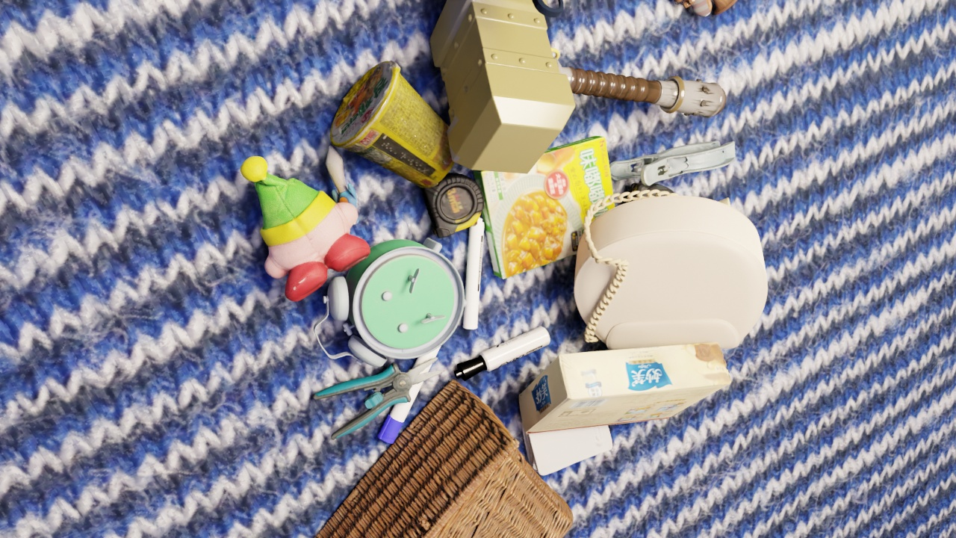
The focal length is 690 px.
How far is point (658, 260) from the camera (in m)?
0.743
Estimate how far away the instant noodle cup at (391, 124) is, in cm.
69.7
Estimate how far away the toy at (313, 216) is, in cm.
67.7
